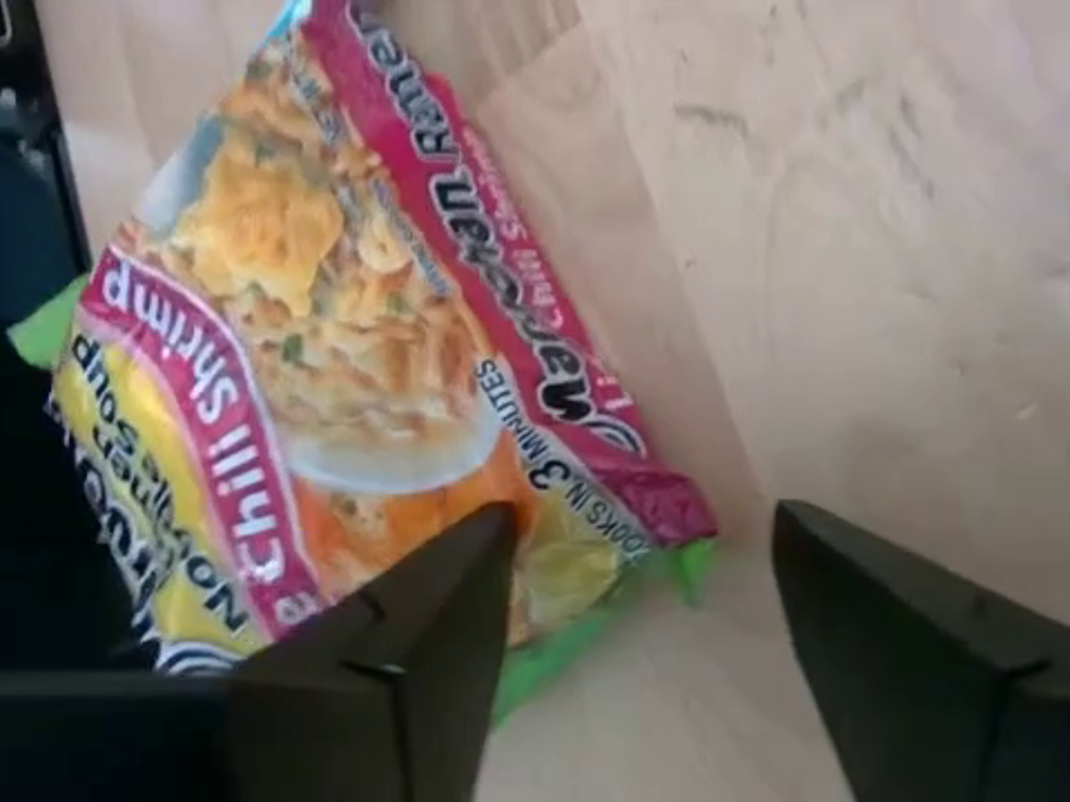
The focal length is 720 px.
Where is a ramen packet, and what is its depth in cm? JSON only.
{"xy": [333, 379], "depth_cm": 11.7}
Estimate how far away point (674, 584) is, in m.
0.127
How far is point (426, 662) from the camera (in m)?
0.065
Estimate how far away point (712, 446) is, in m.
0.122
